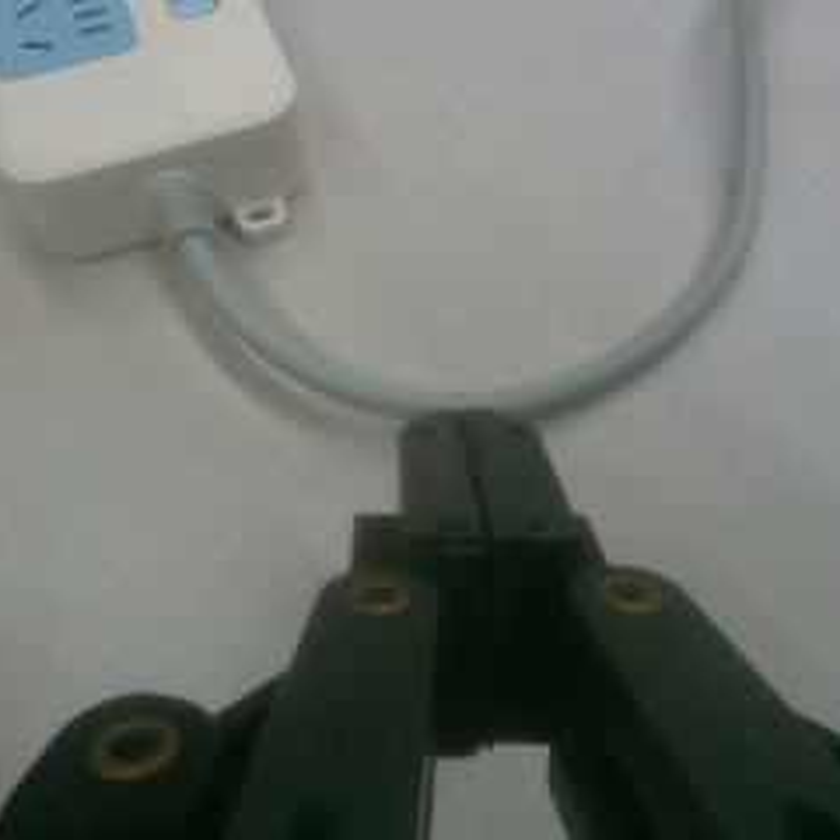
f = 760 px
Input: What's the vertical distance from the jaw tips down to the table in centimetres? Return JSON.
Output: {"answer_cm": 5.1}
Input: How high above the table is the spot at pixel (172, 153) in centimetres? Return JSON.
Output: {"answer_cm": 2.7}
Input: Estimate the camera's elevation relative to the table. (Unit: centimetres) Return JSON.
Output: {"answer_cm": 15.5}
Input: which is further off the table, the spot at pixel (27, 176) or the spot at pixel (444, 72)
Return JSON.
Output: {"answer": "spot at pixel (27, 176)"}
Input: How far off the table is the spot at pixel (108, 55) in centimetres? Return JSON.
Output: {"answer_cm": 2.9}
